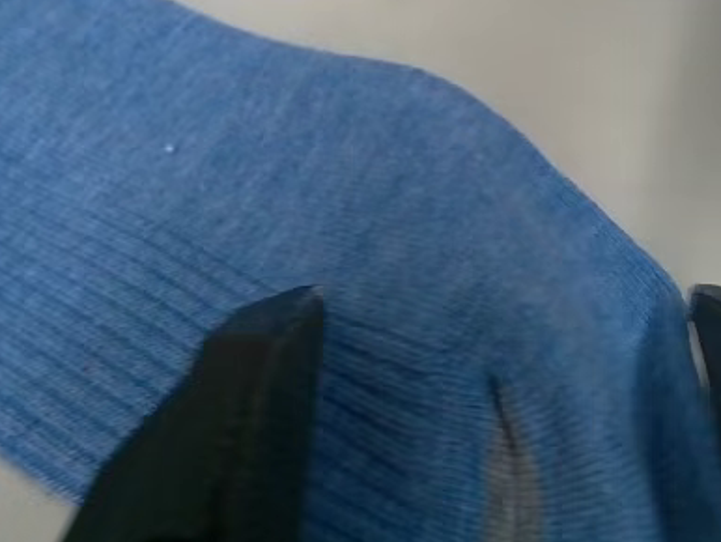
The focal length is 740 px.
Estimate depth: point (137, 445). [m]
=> Roughly 0.067 meters from the viewpoint.
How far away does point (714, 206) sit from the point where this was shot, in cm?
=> It's 12.5 centimeters away.
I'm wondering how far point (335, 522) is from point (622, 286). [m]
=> My estimate is 0.048 meters.
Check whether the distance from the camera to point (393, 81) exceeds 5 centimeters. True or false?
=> true
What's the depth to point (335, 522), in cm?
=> It's roughly 8.6 centimeters from the lens.
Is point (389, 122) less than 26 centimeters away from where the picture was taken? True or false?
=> true
